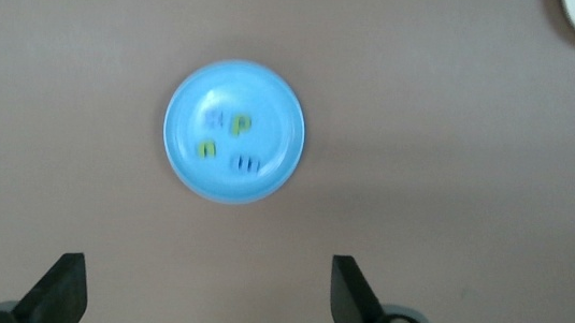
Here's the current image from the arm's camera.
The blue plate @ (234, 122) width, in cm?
19.8

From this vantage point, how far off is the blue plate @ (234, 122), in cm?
61.1

